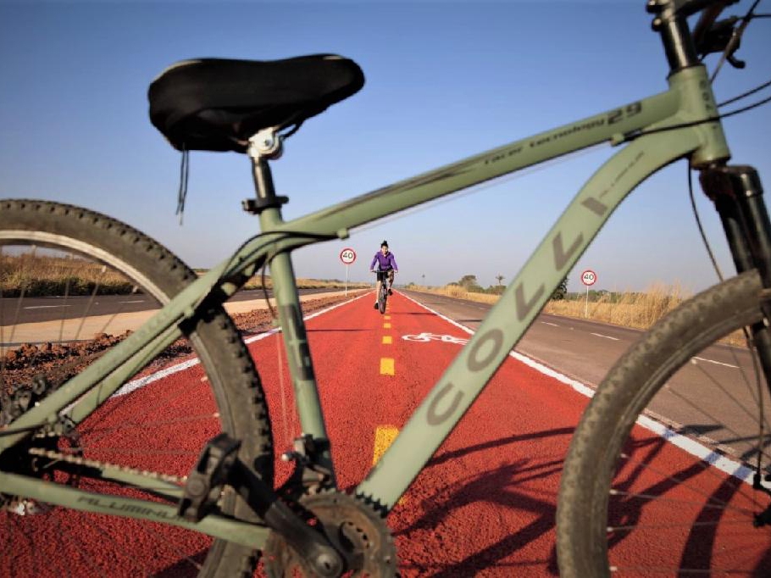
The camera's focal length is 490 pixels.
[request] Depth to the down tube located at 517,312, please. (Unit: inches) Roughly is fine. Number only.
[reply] 25
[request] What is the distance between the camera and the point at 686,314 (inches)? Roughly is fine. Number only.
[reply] 23
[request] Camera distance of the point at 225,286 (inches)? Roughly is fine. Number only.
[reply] 26
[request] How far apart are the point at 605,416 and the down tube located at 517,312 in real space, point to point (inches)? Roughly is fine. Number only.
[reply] 6
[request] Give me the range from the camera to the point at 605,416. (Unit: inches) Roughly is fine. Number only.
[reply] 23
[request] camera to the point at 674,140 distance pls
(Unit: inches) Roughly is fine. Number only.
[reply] 25
